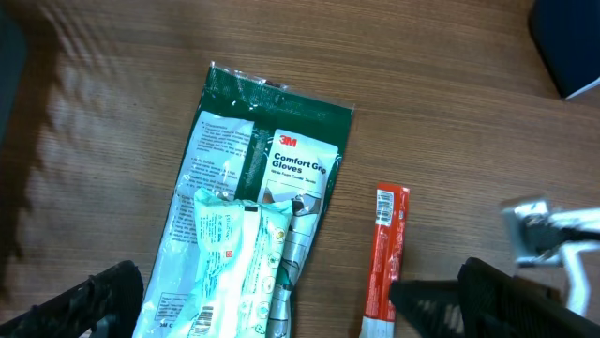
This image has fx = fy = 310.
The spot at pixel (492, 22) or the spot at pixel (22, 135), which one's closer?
the spot at pixel (22, 135)
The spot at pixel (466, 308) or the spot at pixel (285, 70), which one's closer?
the spot at pixel (466, 308)
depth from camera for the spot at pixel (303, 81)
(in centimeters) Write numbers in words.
thirty centimetres
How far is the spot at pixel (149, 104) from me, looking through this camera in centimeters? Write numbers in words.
twenty-eight centimetres
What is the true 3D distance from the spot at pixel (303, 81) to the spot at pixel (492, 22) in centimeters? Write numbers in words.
twenty-three centimetres
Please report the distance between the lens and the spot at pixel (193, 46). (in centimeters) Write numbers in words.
twenty-nine centimetres
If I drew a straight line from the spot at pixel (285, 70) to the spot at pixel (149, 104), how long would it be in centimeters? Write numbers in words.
thirteen centimetres
